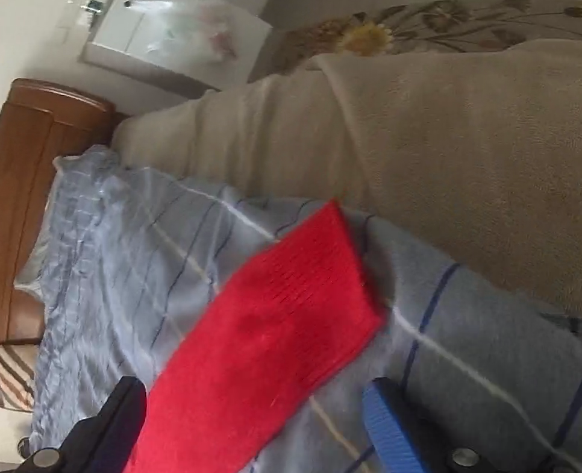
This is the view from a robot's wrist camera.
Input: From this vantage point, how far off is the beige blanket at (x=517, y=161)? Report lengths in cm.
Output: 13.0cm.
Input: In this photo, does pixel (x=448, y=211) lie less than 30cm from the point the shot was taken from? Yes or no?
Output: Yes.
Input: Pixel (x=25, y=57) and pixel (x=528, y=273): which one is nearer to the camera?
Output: Pixel (x=528, y=273).
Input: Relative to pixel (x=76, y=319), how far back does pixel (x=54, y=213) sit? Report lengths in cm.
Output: 33.0cm.
